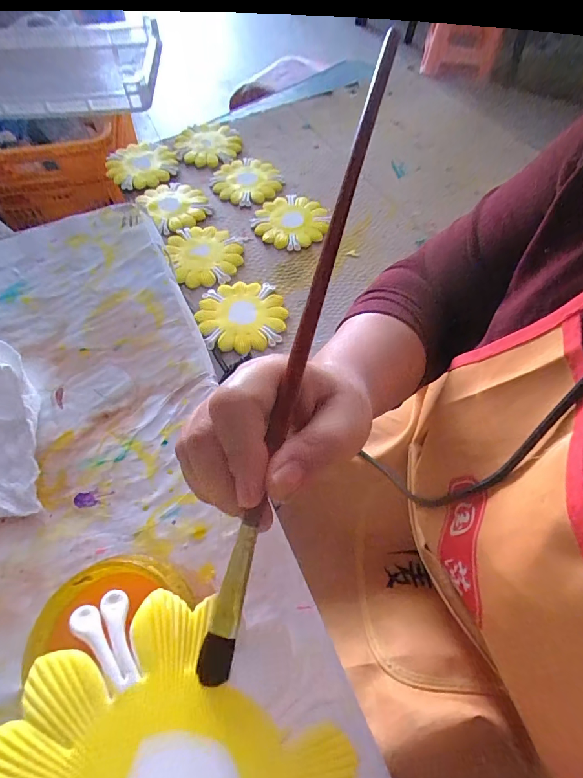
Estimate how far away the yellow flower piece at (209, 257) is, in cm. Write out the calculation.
Edge pixels: (165, 250), (243, 250)
Physical size across the view ≈ 12.3 cm
Apparent size = 243 − 165 = 78 px
Focal length ≈ 400 px
Distance = focal length × physical size / apparent size = 400 × 12.3 / 78 = 63.1 cm
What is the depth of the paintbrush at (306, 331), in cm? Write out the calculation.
Edge pixels: (383, 44), (205, 686)
Physical size across the view ≈ 28.0 cm
Apparent size = √((383 − 205)² + (686 − 44)²) = 666 px
Distance = focal length × physical size / apparent size = 400 × 28.0 / 666 = 16.8 cm
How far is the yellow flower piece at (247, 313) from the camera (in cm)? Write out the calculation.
Edge pixels: (194, 317), (288, 317)
Physical size across the view ≈ 13.1 cm
Apparent size = 288 − 194 = 94 px
Distance = focal length × physical size / apparent size = 400 × 13.1 / 94 = 55.7 cm
